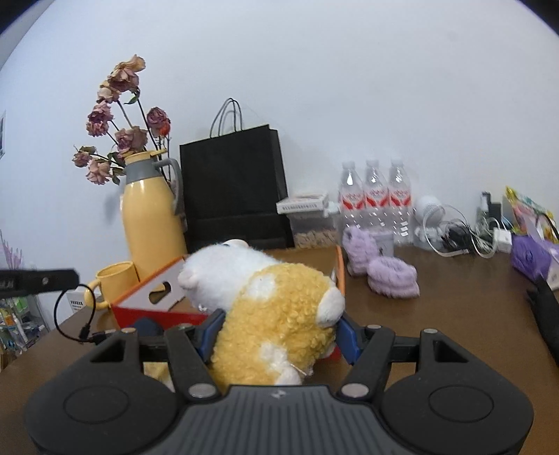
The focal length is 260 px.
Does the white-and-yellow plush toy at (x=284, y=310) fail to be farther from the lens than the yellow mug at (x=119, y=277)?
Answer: Yes.
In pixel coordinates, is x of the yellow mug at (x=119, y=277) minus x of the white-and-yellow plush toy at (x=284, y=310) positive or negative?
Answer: Negative.
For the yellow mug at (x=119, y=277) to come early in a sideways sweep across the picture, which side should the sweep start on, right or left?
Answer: Left.
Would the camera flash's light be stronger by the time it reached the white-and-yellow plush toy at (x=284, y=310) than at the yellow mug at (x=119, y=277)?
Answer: Yes.
